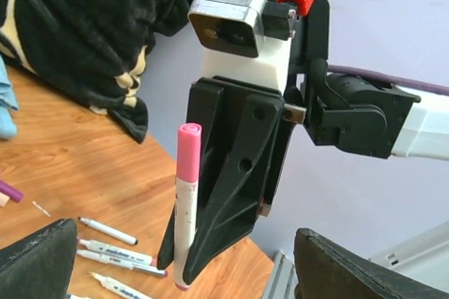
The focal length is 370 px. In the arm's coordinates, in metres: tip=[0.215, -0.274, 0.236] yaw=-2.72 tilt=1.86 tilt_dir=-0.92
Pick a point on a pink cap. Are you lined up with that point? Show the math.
Pink cap: pixel (189, 134)
Spot straight below the gripper: below the image
Gap right in the image: about -0.010 m
Gap up in the image: about 0.055 m
Image right, in the arm's axes = (cos(yaw), sin(yaw)) = (cos(-2.72), sin(-2.72)) = (-0.912, -0.409)
Image up, in the arm's axes = (-sin(yaw), cos(yaw)) = (0.409, -0.912)
Move = gap right * image right + gap up * image up = -0.010 * (-0.912, -0.409) + 0.055 * (0.409, -0.912) = (0.032, -0.046) m
New position = tip + move = (0.215, -0.274) + (0.032, -0.046) = (0.247, -0.320) m
Length of the move = sqrt(0.032^2 + (-0.046)^2) = 0.056 m
Lined up (within 0.02 m)? 0.056 >= 0.02, so no
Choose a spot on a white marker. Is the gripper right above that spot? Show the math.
White marker: pixel (118, 288)
Spot straight below the gripper: below the image
Gap right in the image: about 0.068 m
Gap up in the image: about 0.183 m
Image right, in the arm's axes = (cos(yaw), sin(yaw)) = (cos(-2.72), sin(-2.72)) = (-0.912, -0.409)
Image up, in the arm's axes = (-sin(yaw), cos(yaw)) = (0.409, -0.912)
Move = gap right * image right + gap up * image up = 0.068 * (-0.912, -0.409) + 0.183 * (0.409, -0.912) = (0.013, -0.195) m
New position = tip + move = (0.215, -0.274) + (0.013, -0.195) = (0.228, -0.469) m
Length of the move = sqrt(0.013^2 + (-0.195)^2) = 0.195 m
Lined up (within 0.02 m)? 0.195 >= 0.02, so no
